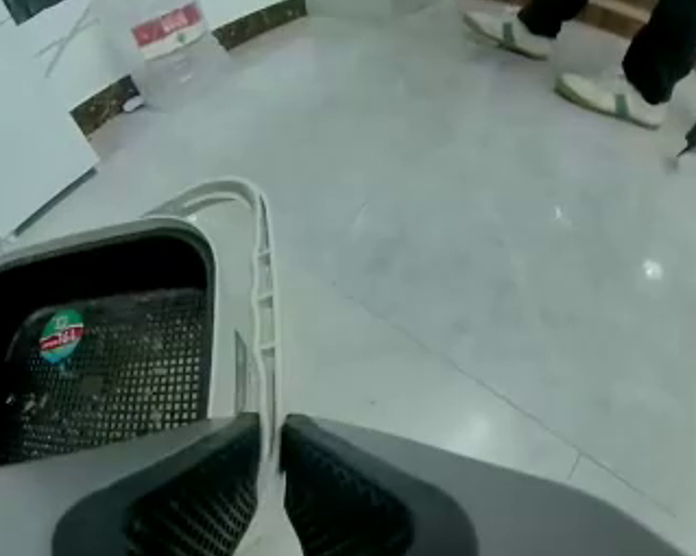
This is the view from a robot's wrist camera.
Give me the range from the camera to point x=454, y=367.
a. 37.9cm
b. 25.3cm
a.
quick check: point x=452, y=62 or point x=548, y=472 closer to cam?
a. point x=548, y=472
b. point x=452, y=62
a.
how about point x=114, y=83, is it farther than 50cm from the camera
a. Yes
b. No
a.
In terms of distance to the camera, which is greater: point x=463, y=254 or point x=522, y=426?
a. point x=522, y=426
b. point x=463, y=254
b.
